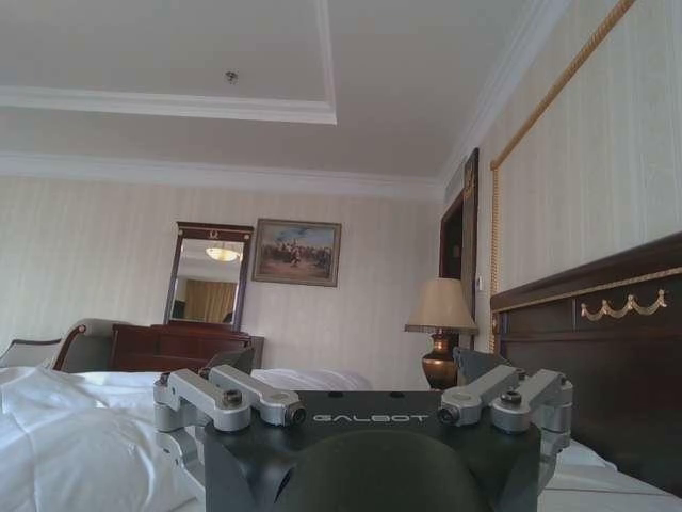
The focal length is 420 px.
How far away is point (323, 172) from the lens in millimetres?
4084

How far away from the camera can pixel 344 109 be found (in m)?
2.985

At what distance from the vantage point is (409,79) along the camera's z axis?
8.510 ft

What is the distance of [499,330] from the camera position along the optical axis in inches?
77.45

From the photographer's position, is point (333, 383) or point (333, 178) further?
point (333, 178)

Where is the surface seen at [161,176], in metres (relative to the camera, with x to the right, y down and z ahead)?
(-1.770, -0.829, 4.198)

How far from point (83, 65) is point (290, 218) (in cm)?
200.9

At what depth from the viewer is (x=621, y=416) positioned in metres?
1.072

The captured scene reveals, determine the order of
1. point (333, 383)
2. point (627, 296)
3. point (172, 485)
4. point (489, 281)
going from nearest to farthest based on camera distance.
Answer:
1. point (172, 485)
2. point (627, 296)
3. point (333, 383)
4. point (489, 281)

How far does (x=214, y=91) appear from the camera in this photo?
10.124 feet

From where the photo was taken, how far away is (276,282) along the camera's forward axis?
3.944 m

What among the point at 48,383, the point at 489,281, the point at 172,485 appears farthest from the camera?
the point at 489,281

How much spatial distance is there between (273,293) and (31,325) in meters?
2.343

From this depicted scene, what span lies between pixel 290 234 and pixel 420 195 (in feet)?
4.297

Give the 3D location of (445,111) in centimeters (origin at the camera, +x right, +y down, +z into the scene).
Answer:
(75.7, -102.3, 289.6)

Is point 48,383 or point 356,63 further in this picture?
point 356,63

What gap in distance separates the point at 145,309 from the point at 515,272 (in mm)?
3326

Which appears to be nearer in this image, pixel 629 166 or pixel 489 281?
pixel 629 166

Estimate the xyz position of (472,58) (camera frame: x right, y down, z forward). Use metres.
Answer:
(0.767, -1.136, 2.351)

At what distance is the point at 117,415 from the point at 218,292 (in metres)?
3.244

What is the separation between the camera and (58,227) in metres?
4.141

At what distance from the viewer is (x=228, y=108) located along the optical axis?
319.1cm

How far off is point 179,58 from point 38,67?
1.117 meters
